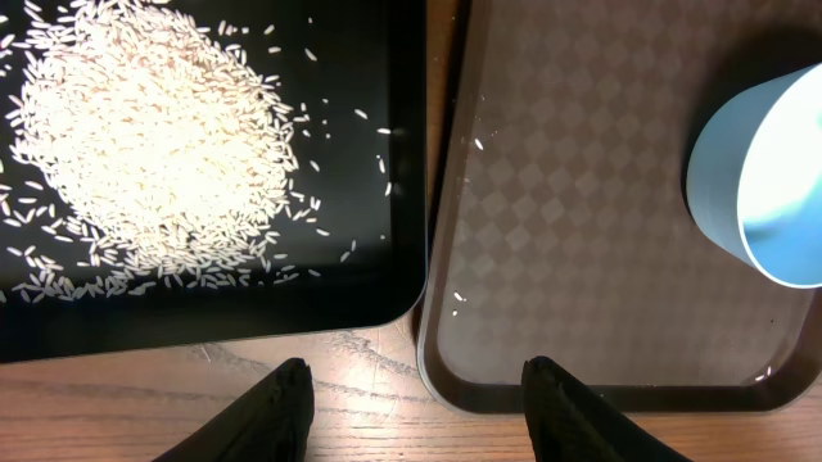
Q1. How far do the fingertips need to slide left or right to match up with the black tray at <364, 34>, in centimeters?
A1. 2.3 cm left.

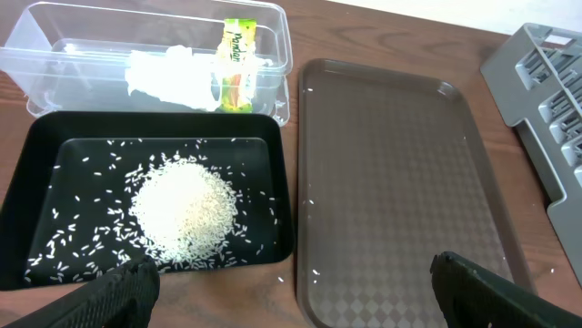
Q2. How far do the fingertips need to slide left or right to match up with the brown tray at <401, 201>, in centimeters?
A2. 14.8 cm right.

